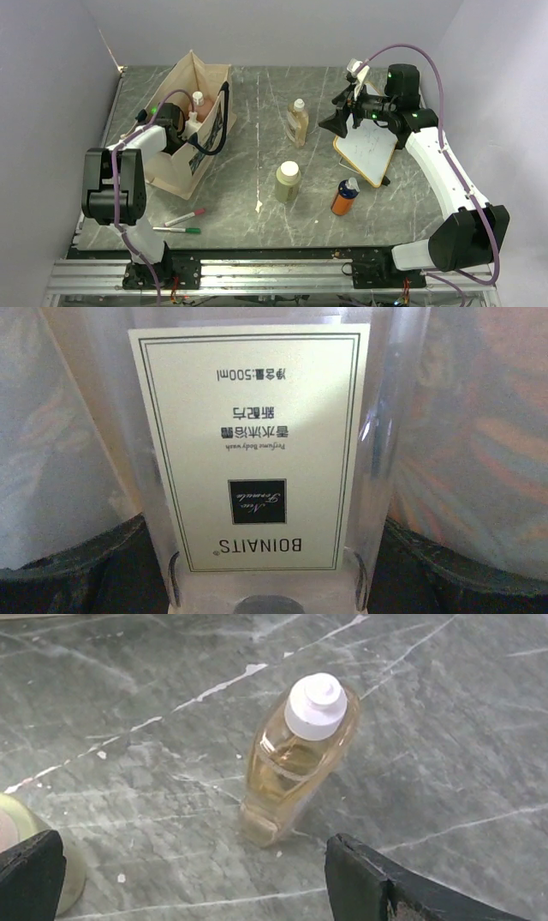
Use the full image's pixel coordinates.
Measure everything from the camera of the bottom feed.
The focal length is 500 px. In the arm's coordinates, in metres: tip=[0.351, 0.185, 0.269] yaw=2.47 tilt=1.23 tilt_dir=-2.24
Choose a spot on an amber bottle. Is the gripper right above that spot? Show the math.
Amber bottle: at (298, 754)
Where the gripper would land: (211, 915)
Error right in the image ~ 0.050 m
Error up in the image ~ 0.073 m
Image right, in the arm's axes = (cos(yaw), sin(yaw)) = (cos(2.47), sin(2.47)) = (-0.783, 0.622)
Image up, in the arm's axes = (-sin(yaw), cos(yaw)) = (-0.622, -0.783)
Move = error right * image right + error up * image up = 0.050 * (-0.783, 0.622) + 0.073 * (-0.622, -0.783) = (-0.085, -0.026) m
Goal = tip + move = (0.351, 0.185) + (-0.085, -0.026) = (0.266, 0.159) m
Distance to move = sqrt((-0.085)**2 + (-0.026)**2) = 0.089 m
Lined up (within 0.02 m)? 0.089 >= 0.02, so no
